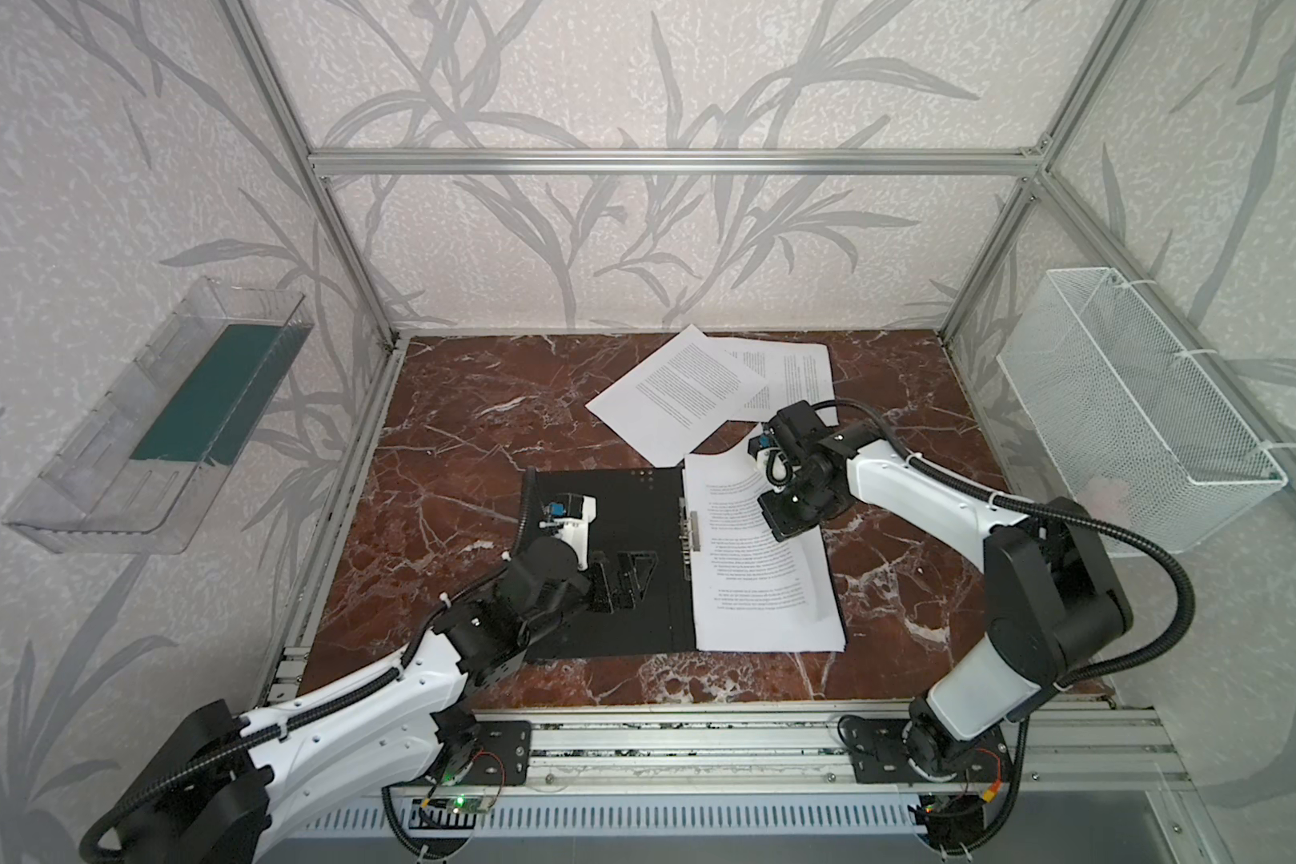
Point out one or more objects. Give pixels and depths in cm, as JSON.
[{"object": "printed sheet under pile", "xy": [676, 401], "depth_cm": 112.4}]
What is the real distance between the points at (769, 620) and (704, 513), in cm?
19.4
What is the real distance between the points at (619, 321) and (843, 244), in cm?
47.2
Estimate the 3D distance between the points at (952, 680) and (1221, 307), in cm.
54.9
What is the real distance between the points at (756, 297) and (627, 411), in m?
0.37
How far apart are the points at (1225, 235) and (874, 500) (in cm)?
54.1
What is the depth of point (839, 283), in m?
1.20
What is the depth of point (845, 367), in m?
1.18
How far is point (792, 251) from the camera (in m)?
1.14
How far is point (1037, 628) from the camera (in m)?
0.46
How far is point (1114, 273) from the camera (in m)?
0.80
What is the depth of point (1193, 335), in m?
0.72
